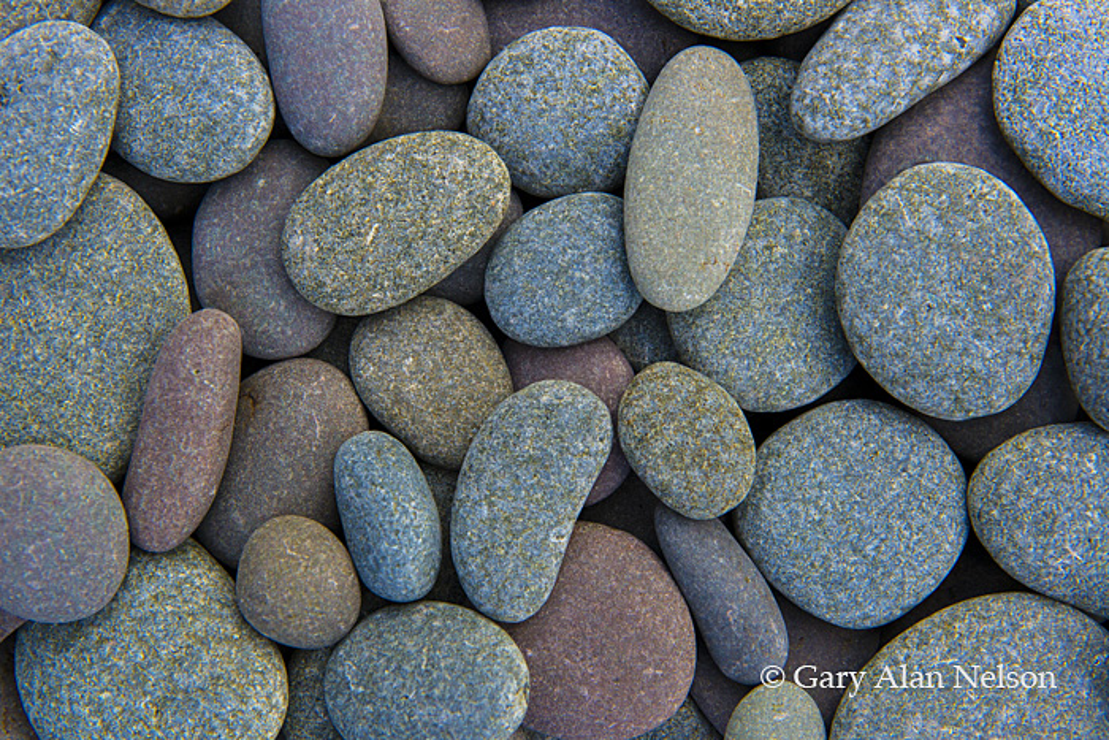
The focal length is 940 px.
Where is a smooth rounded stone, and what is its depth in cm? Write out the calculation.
Position in the image: (691, 179)
Endpoints: (672, 309), (710, 49)
Size in pixels = sqrt((710 - 672)**2 + (309 - 49)**2) = 263 px
Real size ~ 8.1 cm
Distance from the camera = focal length * real size / size in pixels = 940 * 8.1 / 263 = 29.0 cm
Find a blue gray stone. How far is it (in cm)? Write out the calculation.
Position in the image: (526, 495)
Endpoints: (482, 612), (564, 381)
Size in pixels = sqrt((564 - 482)**2 + (612 - 381)**2) = 245 px
Real size ~ 7.4 cm
Distance from the camera = focal length * real size / size in pixels = 940 * 7.4 / 245 = 28.4 cm
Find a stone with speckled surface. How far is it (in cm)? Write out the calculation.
Position in the image: (854, 512)
Endpoints: (750, 555), (960, 468)
Size in pixels = sqrt((960 - 750)**2 + (555 - 468)**2) = 227 px
Real size ~ 7.3 cm
Distance from the camera = focal length * real size / size in pixels = 940 * 7.3 / 227 = 30.2 cm
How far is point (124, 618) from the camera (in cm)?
27.7
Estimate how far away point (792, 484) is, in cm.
30.0
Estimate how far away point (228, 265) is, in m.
0.30
